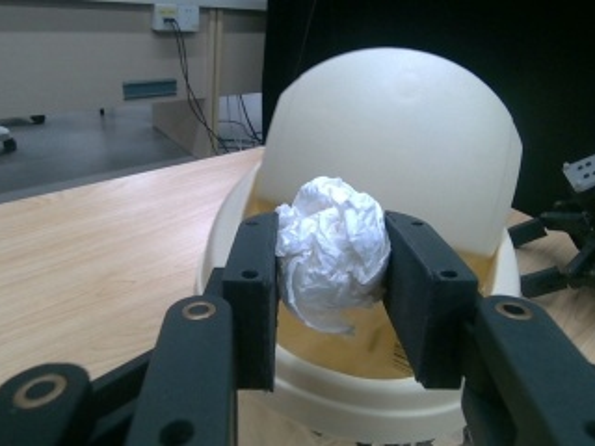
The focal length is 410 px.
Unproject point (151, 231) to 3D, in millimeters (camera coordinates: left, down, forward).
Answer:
(152, 9, 415)

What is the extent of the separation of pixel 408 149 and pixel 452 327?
7.8cm

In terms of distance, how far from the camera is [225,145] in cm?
194.8

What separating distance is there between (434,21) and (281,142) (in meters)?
1.148

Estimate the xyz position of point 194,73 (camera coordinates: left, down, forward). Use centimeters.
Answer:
(42.0, -60.8, 162.7)

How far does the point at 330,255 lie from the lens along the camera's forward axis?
89 millimetres

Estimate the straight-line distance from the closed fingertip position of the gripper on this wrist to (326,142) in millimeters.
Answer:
47

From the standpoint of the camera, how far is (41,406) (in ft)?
0.168

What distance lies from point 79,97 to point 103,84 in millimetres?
95

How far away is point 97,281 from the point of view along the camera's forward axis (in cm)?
34.3

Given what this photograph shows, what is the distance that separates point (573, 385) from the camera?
53mm

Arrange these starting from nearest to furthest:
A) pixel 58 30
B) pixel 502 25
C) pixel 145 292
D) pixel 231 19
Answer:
1. pixel 145 292
2. pixel 502 25
3. pixel 58 30
4. pixel 231 19

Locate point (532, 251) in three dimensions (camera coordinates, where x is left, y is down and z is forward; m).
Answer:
(-0.279, 0.034, 0.483)

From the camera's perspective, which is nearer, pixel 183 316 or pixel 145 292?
pixel 183 316

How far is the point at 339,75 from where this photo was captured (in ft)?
0.487

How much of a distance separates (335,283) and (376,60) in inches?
3.71

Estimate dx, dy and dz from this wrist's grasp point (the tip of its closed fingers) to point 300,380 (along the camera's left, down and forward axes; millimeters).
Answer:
(6, 42, 12)

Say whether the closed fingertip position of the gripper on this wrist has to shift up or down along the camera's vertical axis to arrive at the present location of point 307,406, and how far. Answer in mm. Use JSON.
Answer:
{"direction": "down", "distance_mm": 50}

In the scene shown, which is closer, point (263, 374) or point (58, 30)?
point (263, 374)

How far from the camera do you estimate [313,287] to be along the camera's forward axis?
8.9 centimetres

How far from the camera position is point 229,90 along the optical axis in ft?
5.822

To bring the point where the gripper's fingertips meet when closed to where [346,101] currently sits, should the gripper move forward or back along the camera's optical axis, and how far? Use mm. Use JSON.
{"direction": "forward", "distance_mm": 31}

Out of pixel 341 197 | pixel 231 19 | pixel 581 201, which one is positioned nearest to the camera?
pixel 341 197

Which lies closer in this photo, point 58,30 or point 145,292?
point 145,292

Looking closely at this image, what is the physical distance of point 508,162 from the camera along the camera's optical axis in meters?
0.140

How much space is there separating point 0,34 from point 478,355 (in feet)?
5.028
